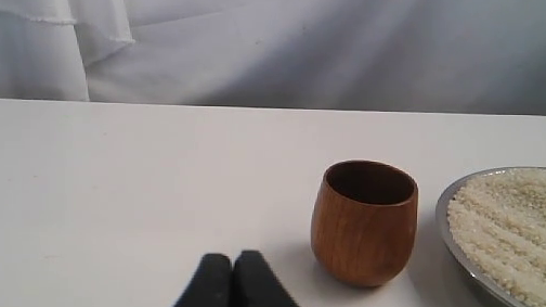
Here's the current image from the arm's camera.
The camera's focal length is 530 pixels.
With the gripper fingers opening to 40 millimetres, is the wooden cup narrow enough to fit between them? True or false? False.
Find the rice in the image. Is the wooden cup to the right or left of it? left
